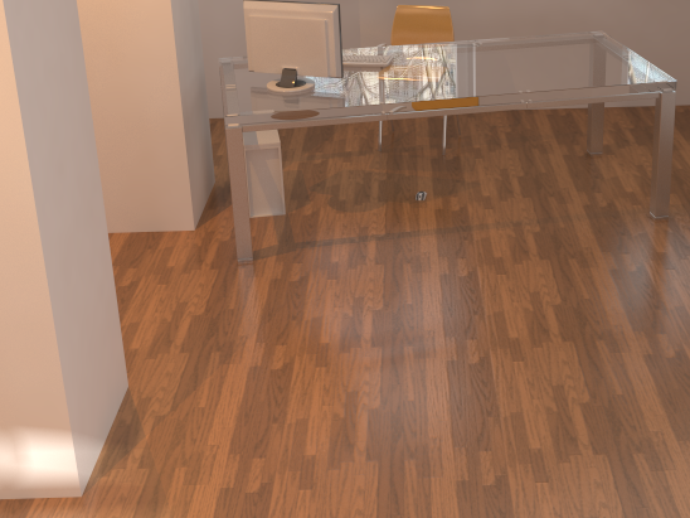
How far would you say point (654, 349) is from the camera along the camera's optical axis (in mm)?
4554

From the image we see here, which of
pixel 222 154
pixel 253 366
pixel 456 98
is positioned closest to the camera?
pixel 253 366

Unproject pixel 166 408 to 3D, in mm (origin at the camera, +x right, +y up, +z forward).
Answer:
(-675, -567, 4369)

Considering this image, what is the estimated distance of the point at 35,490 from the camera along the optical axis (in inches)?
154

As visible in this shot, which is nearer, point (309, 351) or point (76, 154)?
point (76, 154)

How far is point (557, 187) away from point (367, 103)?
4.81 ft

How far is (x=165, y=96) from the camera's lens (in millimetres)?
5613

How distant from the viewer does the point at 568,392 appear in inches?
169

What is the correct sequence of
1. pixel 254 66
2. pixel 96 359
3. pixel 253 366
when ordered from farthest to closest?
pixel 254 66
pixel 253 366
pixel 96 359

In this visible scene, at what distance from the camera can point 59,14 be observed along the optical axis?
12.1ft

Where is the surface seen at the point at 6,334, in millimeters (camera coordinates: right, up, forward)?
(-1068, -235, 3649)

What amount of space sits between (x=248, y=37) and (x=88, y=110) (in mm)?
1767

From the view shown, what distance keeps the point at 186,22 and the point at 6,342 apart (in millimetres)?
2615

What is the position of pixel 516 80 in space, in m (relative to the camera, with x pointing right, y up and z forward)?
(0.87, 0.90, 5.56)

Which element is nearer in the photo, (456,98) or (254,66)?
(456,98)

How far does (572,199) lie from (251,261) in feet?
5.92

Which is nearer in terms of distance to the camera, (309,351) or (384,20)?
(309,351)

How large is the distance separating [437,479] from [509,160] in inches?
124

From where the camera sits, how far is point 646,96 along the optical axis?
5.47m

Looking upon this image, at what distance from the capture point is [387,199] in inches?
243

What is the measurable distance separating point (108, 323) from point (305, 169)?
2.61m

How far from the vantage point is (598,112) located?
6544 mm

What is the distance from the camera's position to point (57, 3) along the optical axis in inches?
145
